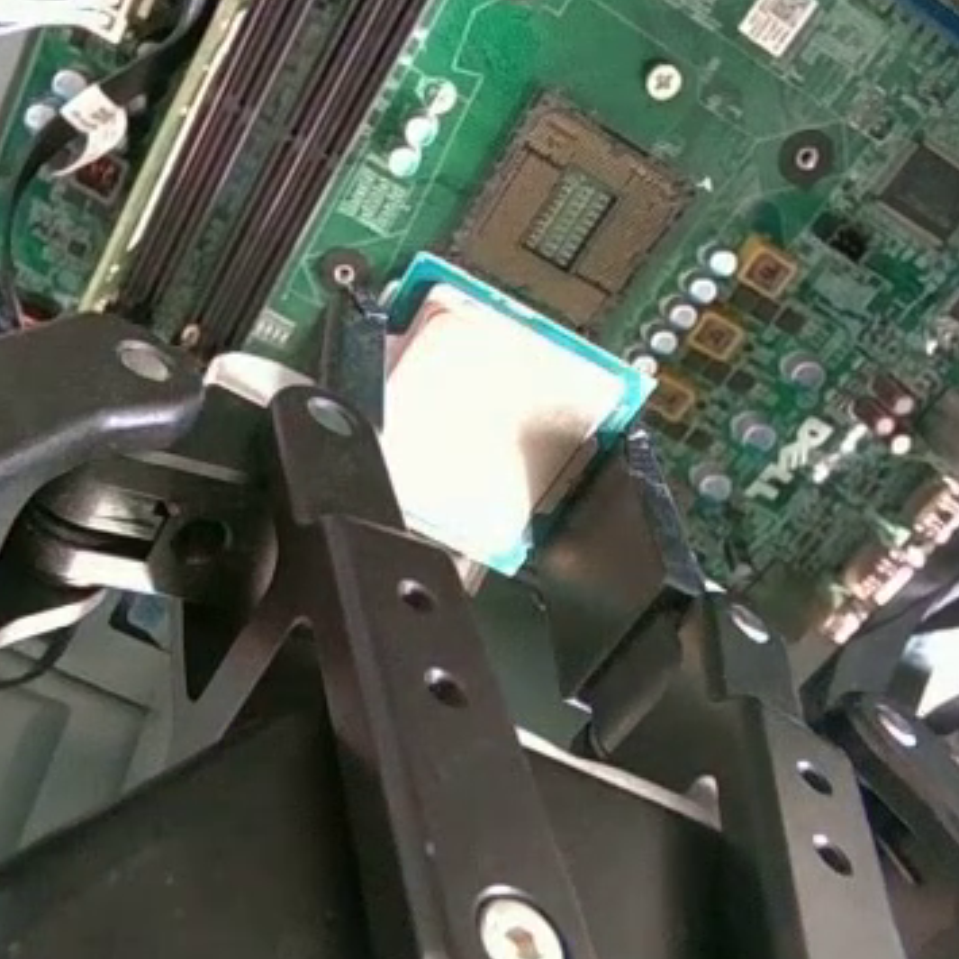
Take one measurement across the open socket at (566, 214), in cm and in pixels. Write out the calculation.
Real size ≈ 4.0 cm
Opposite edges: (498, 171), (644, 264)
Apparent size = √((644 − 498)² + (264 − 171)²) = 173 px
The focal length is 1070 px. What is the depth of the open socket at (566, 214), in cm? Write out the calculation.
Distance = focal length × real size ÷ apparent size = 1070 × 4.0 ÷ 173 = 24.7 cm
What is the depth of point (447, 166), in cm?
23.8
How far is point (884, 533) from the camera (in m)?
0.28
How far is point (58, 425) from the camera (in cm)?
9.1
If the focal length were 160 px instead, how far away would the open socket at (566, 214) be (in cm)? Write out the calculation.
Distance = focal length × real size ÷ apparent size = 160 × 4.0 ÷ 173 = 3.7 cm
